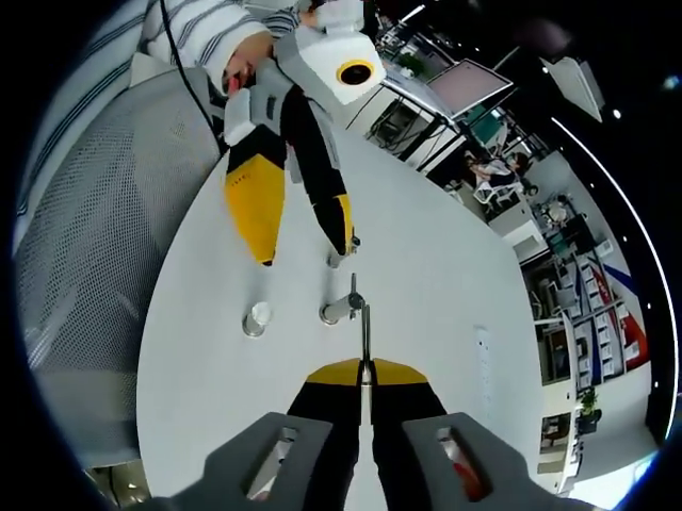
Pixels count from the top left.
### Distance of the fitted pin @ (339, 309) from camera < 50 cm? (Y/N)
Y

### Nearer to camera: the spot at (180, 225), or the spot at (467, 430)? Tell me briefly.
The spot at (467, 430), by the look of it.

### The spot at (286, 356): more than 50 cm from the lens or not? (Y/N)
N

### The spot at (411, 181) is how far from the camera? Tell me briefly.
Estimated at 56.7 cm.

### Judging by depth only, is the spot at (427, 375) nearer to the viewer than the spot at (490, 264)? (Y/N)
Y

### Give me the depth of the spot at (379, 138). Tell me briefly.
It's 236.1 cm away.

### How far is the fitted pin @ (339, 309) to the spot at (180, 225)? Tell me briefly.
~21.9 cm

